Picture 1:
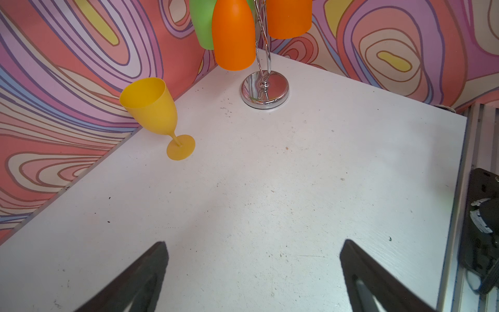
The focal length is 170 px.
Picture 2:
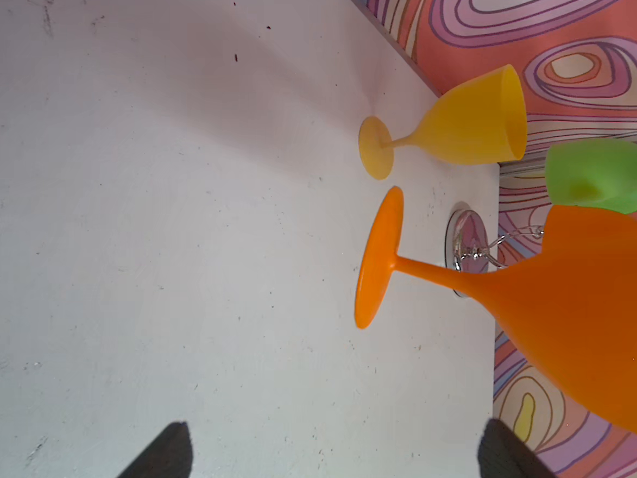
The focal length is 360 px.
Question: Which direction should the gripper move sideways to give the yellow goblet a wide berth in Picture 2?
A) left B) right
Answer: A

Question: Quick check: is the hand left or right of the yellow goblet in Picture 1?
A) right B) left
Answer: A

